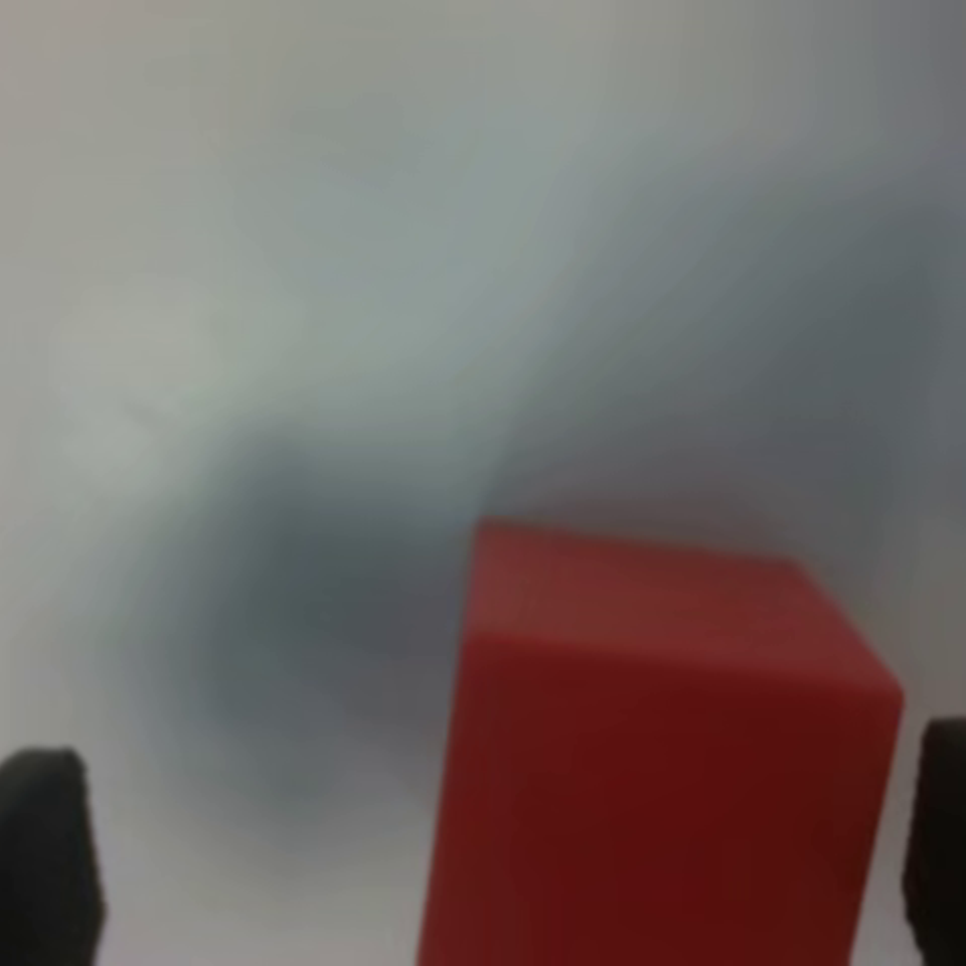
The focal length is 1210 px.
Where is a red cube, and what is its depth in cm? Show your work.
Position in the image: (677, 723)
Edge pixels: (451, 742), (882, 800)
Size in pixels = √((882 - 451)² + (800 - 742)²) = 435 px
Actual size ≈ 3.9 cm
Depth = focal length × actual size / size in pixels = 1210 × 3.9 / 435 = 10.8 cm
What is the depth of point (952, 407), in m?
0.142
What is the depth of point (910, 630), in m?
0.148
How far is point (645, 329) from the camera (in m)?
0.142
